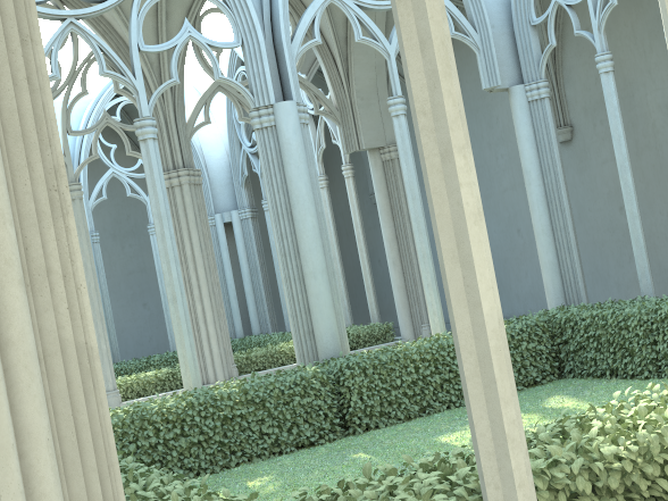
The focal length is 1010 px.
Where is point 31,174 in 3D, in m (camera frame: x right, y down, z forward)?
(-0.85, -0.21, 2.93)

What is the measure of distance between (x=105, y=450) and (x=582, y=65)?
17.7 meters

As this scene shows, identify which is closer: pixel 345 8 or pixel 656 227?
pixel 345 8

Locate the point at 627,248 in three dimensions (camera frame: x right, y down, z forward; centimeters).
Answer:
(561, -4, 1887)

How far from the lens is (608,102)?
12.6 metres

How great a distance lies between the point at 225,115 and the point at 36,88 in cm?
2427

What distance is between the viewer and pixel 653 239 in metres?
18.2

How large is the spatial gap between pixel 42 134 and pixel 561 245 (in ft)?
38.0

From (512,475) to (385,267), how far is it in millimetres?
24677

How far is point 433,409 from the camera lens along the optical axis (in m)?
11.8

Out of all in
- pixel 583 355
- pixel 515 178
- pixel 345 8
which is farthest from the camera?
pixel 515 178

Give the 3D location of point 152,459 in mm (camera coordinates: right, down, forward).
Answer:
(-1845, 2143, 10541)

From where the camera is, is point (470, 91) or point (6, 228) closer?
point (6, 228)

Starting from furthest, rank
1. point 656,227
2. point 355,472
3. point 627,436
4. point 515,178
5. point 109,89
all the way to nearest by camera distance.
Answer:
point 109,89 > point 515,178 > point 656,227 > point 355,472 > point 627,436

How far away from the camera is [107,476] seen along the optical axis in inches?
117

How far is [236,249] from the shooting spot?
85.5ft

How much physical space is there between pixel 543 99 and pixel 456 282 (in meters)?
10.9

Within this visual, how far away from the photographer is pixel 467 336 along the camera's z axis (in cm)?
352

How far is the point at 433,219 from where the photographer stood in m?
3.55

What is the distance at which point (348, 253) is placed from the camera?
1189 inches

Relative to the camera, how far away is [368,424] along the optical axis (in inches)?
450

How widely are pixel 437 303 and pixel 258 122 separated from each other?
129 inches

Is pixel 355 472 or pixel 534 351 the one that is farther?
pixel 534 351
